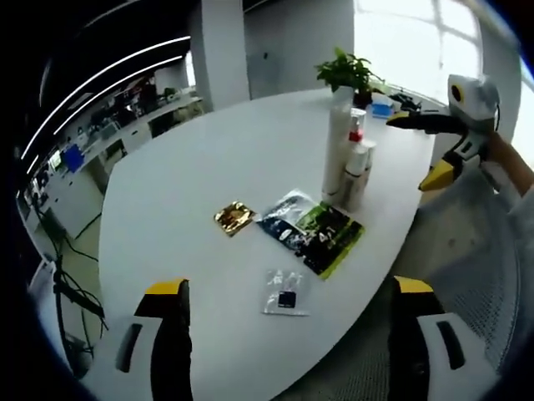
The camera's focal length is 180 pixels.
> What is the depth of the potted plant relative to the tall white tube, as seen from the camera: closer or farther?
farther
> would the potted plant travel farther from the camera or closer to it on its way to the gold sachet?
closer
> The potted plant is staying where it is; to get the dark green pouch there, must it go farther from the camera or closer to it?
farther
